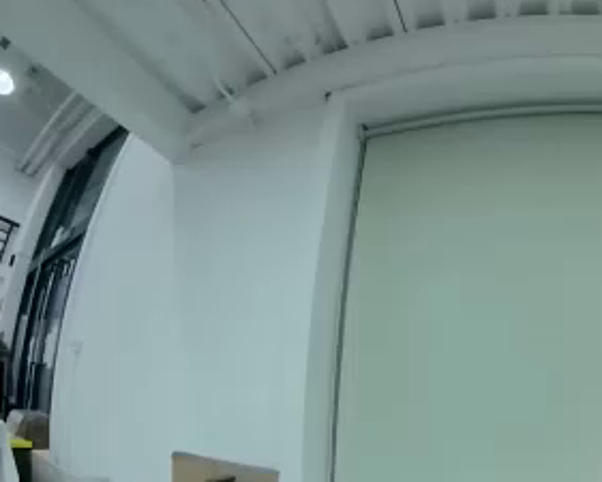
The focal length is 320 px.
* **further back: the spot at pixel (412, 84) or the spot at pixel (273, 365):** The spot at pixel (412, 84).
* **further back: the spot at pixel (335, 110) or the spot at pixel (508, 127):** The spot at pixel (335, 110).
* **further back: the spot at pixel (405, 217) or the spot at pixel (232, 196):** The spot at pixel (232, 196).
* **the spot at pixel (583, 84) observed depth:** 1.1 m.
